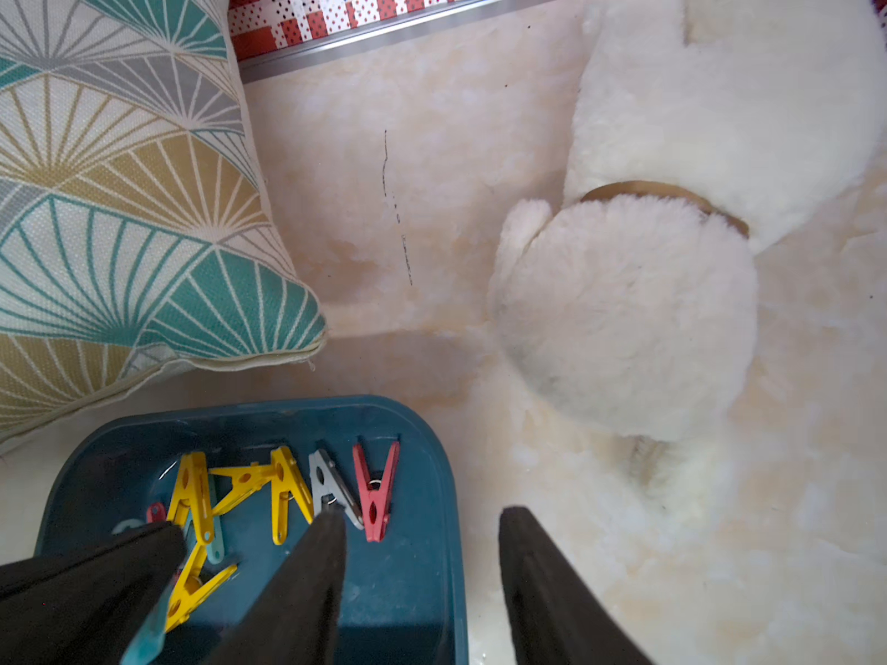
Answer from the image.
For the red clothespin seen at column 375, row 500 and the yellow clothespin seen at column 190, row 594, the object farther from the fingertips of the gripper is the yellow clothespin.
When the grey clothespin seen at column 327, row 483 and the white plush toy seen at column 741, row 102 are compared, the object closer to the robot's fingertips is the grey clothespin.
